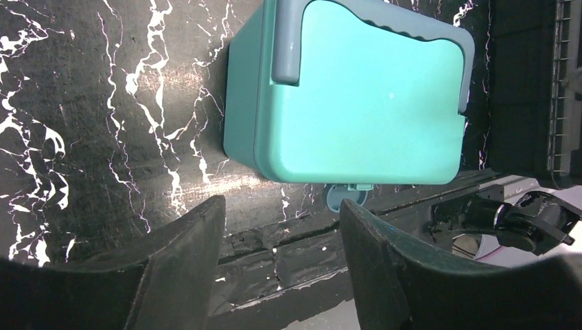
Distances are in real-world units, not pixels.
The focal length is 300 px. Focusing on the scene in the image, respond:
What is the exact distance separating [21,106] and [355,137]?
298 mm

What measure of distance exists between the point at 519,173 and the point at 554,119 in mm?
111

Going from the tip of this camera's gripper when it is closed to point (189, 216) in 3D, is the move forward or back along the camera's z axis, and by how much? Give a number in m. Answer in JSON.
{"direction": "back", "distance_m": 0.037}

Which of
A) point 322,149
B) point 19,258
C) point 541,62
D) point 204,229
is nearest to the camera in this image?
point 204,229

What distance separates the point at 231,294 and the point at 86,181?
212mm

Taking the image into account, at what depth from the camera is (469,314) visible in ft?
0.167

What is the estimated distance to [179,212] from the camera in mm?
334

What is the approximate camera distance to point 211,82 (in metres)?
0.334

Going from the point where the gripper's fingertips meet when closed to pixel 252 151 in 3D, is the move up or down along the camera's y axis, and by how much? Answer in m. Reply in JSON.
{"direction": "up", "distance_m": 0.030}

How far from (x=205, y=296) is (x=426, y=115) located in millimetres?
241

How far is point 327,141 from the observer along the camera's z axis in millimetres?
225

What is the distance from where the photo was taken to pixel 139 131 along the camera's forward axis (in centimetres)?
30.9

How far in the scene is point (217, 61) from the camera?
0.334 m

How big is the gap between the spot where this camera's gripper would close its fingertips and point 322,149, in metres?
0.087

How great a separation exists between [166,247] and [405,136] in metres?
0.231

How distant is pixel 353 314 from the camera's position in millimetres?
459

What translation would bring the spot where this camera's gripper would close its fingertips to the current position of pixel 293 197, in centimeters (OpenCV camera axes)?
(1.3, 2.2, 24.6)

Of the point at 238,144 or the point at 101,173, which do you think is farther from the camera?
the point at 101,173

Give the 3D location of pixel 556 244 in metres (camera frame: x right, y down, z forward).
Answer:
(0.383, 0.108, 0.413)

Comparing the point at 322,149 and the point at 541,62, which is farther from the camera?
the point at 541,62

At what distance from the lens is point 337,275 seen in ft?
1.439

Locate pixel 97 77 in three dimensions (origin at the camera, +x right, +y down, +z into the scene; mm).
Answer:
(-184, -88, 287)

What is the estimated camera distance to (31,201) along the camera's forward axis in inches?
10.85

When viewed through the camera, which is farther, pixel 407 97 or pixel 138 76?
pixel 138 76

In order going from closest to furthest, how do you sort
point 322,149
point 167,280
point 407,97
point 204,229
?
point 167,280, point 204,229, point 322,149, point 407,97

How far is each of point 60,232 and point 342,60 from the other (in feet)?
1.011

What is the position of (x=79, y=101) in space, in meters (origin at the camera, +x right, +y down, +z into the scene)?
(-0.199, -0.064, 0.283)
